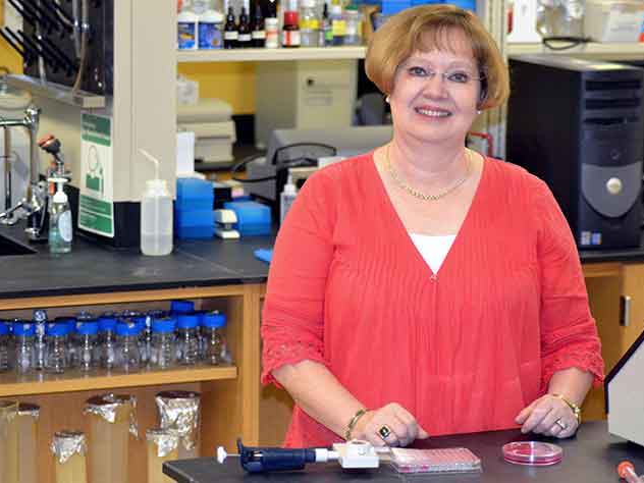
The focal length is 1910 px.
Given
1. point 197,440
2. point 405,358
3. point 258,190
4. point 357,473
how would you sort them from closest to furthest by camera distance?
point 357,473, point 405,358, point 197,440, point 258,190

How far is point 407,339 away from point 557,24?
284 cm

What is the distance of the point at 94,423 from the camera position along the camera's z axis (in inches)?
184

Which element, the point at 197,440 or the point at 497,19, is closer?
the point at 197,440

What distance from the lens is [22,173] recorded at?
545cm

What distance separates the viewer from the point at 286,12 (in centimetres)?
549

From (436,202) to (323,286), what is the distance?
0.92 feet

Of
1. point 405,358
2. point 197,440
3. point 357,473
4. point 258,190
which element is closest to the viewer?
point 357,473

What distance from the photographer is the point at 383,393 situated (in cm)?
348

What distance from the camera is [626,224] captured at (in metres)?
5.20

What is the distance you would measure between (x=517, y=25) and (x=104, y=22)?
5.38 feet

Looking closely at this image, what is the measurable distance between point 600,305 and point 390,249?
1.87 meters

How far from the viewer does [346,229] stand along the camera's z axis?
3503 mm

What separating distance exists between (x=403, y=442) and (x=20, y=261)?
74.7 inches

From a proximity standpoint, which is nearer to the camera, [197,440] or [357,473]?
[357,473]

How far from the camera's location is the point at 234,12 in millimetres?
5446

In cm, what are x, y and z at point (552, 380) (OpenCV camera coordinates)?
(43, 26, 355)

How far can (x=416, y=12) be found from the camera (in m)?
3.54

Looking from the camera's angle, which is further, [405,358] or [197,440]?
[197,440]

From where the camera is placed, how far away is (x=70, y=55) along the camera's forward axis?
5330 mm

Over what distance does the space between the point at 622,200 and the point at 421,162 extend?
5.65ft

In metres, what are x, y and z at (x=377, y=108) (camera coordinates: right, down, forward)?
(0.26, -0.63, 9.05)

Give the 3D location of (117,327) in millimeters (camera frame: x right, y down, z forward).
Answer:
(-491, 207, 4594)
